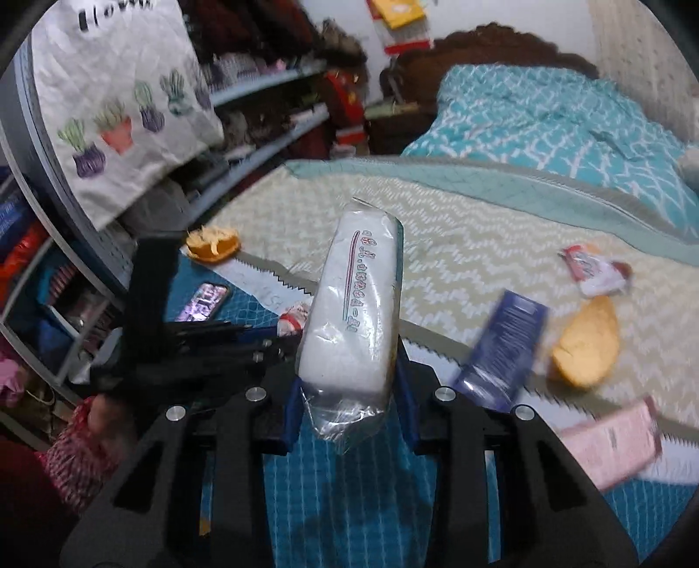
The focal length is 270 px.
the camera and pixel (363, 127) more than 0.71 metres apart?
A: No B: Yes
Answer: B: Yes
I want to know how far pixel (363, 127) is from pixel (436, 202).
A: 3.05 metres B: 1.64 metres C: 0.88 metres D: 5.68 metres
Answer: B: 1.64 metres
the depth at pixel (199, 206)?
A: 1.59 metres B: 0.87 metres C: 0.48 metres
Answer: B: 0.87 metres
